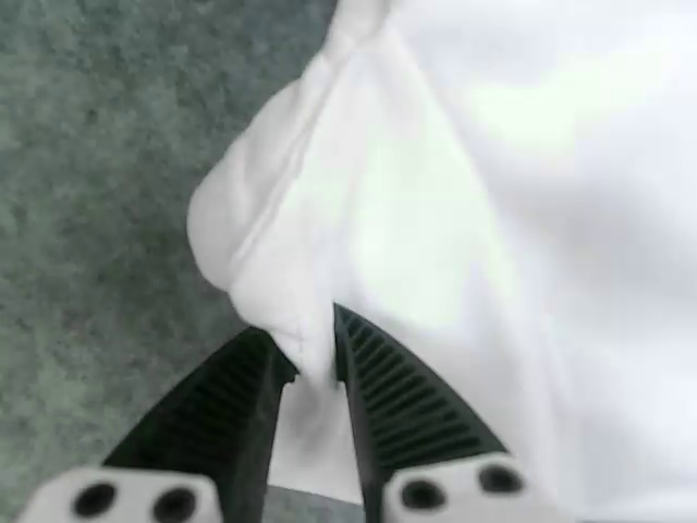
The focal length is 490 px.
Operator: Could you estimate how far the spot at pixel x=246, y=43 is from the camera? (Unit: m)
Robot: 0.100 meters.
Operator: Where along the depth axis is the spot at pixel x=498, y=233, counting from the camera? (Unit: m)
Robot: 0.133 meters.
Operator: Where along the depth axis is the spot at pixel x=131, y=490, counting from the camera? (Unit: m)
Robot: 0.073 meters.
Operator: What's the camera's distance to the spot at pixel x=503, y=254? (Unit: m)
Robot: 0.135 meters.
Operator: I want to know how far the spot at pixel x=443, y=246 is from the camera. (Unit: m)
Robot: 0.132 meters.
